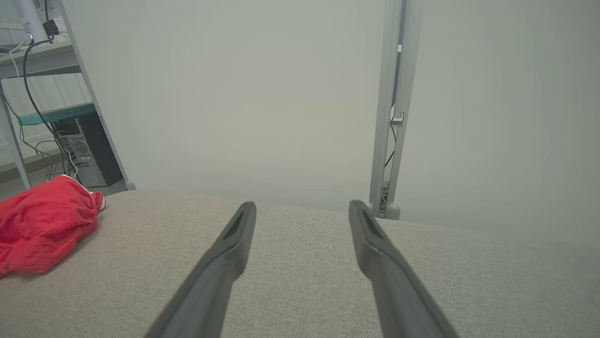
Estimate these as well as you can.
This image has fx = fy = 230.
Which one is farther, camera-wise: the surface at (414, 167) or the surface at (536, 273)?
surface at (414, 167)

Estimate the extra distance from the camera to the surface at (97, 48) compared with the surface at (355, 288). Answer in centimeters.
45.2

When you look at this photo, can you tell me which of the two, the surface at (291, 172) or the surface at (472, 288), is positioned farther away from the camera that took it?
surface at (291, 172)

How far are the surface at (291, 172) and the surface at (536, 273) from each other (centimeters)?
57.5

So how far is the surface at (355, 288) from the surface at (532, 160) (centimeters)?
57.0

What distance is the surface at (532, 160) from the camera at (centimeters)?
51.7

